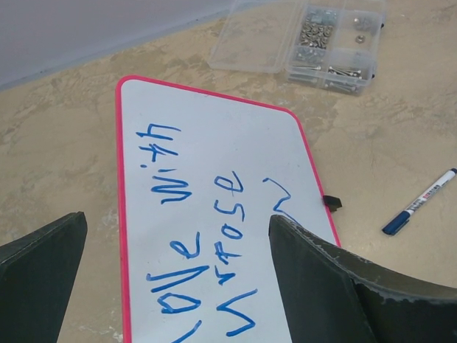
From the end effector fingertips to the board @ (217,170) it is 0.219 metres.
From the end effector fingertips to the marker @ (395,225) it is 0.391 metres.
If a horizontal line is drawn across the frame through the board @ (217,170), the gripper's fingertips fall below it.
